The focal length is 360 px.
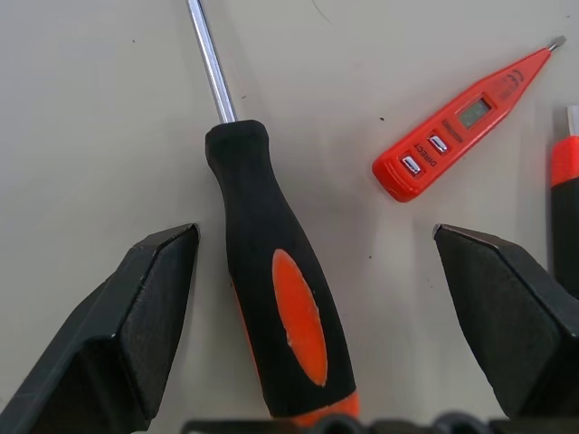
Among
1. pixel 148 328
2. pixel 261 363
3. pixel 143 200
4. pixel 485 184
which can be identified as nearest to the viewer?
pixel 148 328

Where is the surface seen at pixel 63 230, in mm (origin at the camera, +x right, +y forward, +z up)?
(-65, 103, -3)

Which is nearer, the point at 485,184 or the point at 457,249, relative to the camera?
the point at 457,249

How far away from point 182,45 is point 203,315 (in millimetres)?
89

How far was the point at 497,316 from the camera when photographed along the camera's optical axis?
0.07m

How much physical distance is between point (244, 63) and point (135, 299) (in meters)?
0.09

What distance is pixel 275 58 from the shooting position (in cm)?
12.6

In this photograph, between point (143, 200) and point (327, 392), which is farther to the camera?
point (143, 200)

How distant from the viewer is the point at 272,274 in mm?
88

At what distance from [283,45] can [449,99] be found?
6.6 centimetres

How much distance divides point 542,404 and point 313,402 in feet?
0.15

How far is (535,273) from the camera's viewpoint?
0.07 meters

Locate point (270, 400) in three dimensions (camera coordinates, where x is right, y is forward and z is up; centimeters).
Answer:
(-0.4, 8.7, -4.4)

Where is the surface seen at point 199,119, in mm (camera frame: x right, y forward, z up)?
(-28, 116, 32)

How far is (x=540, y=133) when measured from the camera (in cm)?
13.8

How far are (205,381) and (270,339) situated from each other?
0.084 feet

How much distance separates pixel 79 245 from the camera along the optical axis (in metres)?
0.10

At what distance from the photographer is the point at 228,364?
99 millimetres

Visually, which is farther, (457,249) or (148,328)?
(457,249)

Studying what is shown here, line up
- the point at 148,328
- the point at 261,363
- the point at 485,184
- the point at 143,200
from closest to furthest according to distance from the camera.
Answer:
the point at 148,328
the point at 261,363
the point at 143,200
the point at 485,184

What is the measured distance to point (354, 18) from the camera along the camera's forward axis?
0.14 m

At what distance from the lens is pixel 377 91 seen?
0.13 m

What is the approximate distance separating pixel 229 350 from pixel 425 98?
112 millimetres
